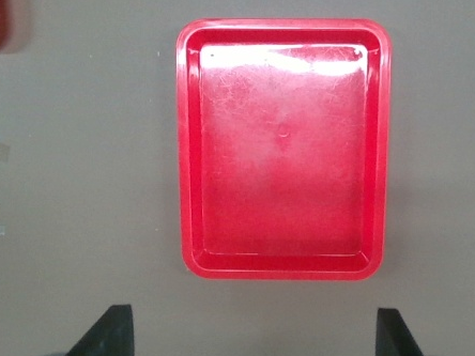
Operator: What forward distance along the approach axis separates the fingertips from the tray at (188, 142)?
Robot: 37.1 cm.
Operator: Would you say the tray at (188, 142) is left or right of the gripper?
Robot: Left.
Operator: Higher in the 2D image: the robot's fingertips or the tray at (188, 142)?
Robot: The tray at (188, 142).
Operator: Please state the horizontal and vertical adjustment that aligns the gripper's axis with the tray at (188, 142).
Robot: Left 10.9 cm, then up 4.7 cm.
